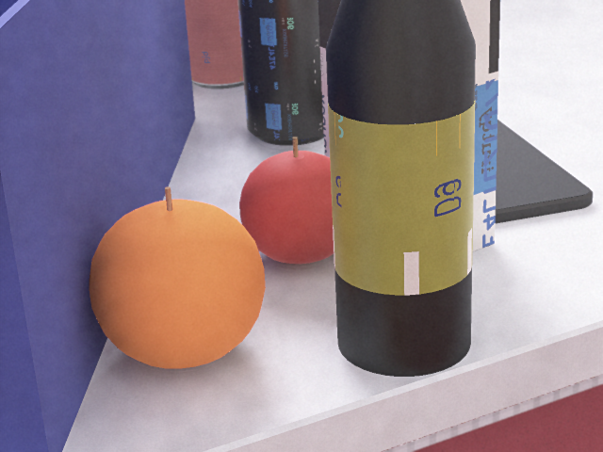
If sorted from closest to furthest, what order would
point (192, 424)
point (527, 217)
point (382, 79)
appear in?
point (382, 79) < point (192, 424) < point (527, 217)

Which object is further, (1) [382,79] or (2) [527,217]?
(2) [527,217]

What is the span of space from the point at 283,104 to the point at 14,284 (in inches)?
13.73

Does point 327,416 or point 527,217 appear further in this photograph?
point 527,217

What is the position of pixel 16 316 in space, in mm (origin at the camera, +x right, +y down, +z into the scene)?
(-103, 33, 417)

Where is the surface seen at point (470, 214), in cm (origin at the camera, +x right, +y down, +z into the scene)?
(7.1, -0.5, 48.4)

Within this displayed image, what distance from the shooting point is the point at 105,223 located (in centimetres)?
53.9

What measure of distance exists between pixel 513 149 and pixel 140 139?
0.756 ft

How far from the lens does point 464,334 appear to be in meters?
0.504

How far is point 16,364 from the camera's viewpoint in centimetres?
42.6

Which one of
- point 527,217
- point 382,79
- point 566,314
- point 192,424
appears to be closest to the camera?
point 382,79

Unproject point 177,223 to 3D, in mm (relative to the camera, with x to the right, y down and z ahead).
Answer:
(-52, -1, 485)

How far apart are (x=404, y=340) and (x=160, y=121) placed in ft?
0.831

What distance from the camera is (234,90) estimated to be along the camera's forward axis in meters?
0.858

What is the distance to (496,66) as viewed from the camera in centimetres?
56.5

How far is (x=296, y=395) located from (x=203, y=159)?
28.0 centimetres

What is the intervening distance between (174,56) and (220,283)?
0.289 meters

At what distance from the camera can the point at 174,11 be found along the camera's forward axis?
0.734 metres

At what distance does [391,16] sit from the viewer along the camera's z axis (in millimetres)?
437

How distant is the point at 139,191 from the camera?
61.7 cm

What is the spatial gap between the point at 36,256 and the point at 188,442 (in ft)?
0.319

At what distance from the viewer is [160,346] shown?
1.577ft
